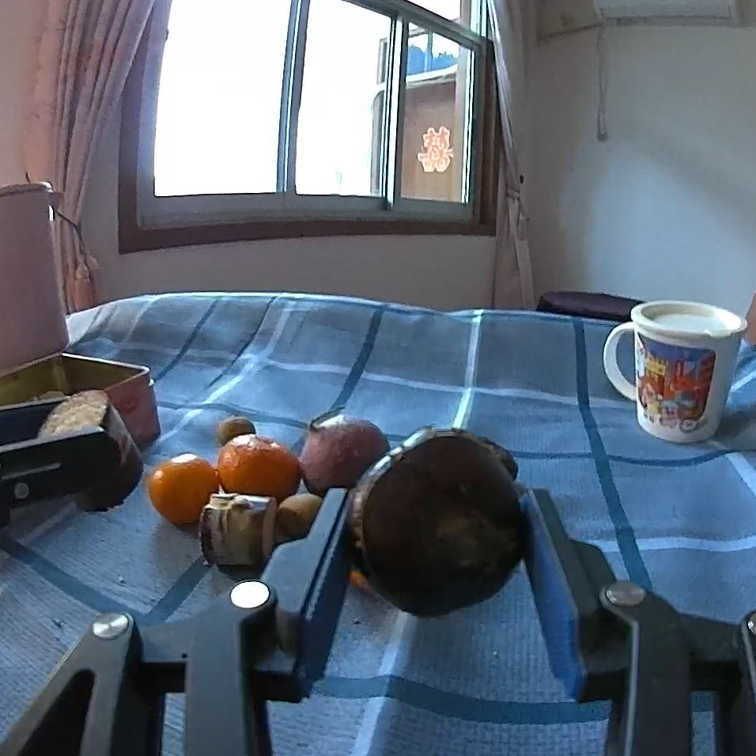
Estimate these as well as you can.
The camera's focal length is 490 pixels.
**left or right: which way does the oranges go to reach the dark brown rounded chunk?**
right

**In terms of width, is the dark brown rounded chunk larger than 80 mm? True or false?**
false

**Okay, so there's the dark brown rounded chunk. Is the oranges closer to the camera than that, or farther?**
farther

